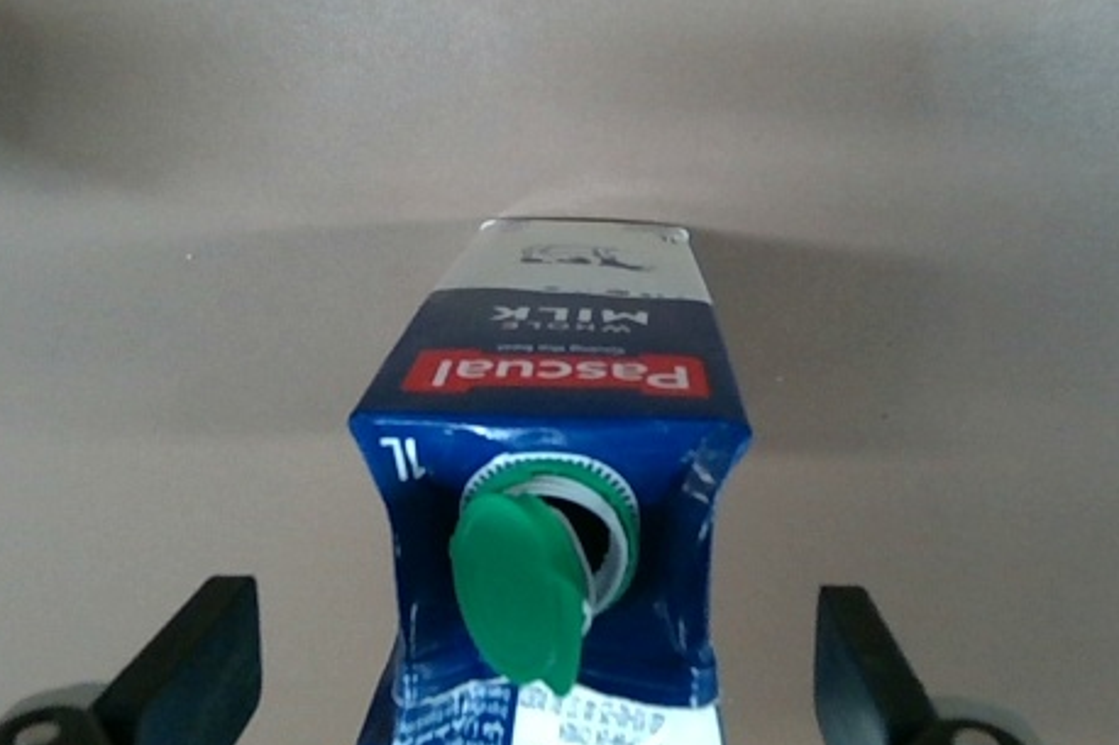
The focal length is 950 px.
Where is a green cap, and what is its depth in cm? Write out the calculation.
Position in the image: (524, 585)
Opposite edges: (508, 493), (536, 679)
Apparent size = sqrt((536 - 508)^2 + (679 - 493)^2) = 188 px
Actual size ≈ 2.9 cm
Depth = focal length * actual size / apparent size = 950 * 2.9 / 188 = 14.7 cm
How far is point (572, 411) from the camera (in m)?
0.168
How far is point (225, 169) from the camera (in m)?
0.343
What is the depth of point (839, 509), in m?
0.375
